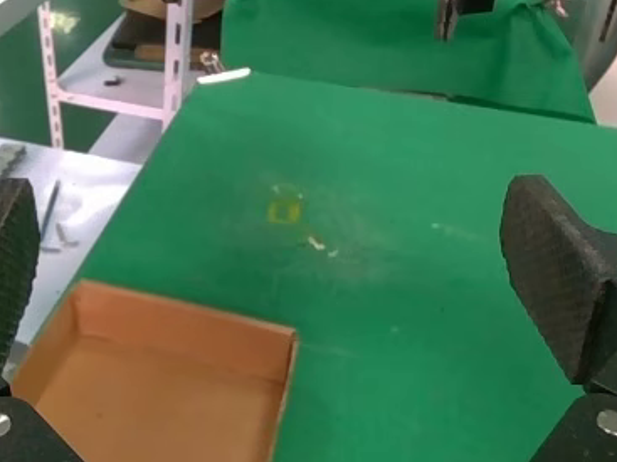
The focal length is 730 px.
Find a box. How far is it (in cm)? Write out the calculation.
Location: (158, 395)
Edge pixels: (17, 374), (276, 437)
Apparent size = sqrt((276 - 17)^2 + (437 - 374)^2) = 267 px
Physical size ≈ 19.4 cm
Depth = focal length * physical size / apparent size = 730 * 19.4 / 267 = 53.0 cm
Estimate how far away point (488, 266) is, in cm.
69.8
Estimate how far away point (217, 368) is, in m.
0.576
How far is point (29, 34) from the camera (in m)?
2.478
